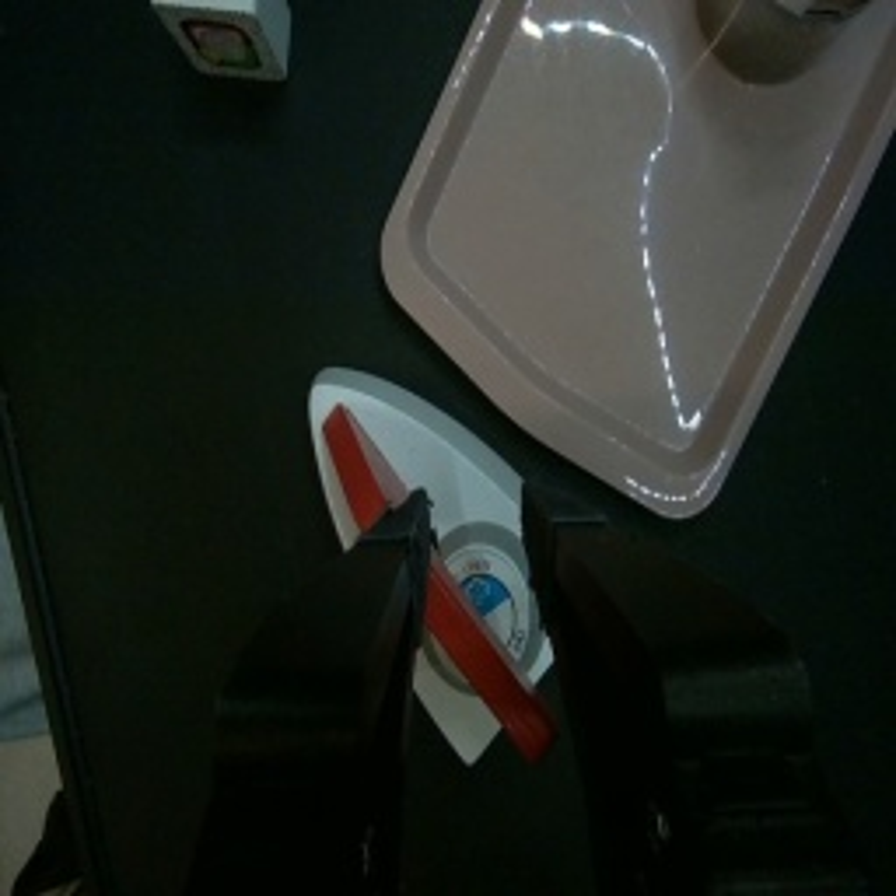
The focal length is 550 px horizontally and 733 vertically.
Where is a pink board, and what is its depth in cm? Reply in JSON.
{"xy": [624, 239], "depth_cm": 21.5}
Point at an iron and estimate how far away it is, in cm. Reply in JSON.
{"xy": [446, 484], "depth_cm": 18.8}
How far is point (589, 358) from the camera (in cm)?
21.4
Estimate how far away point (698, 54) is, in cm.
21.6
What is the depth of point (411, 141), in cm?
22.1
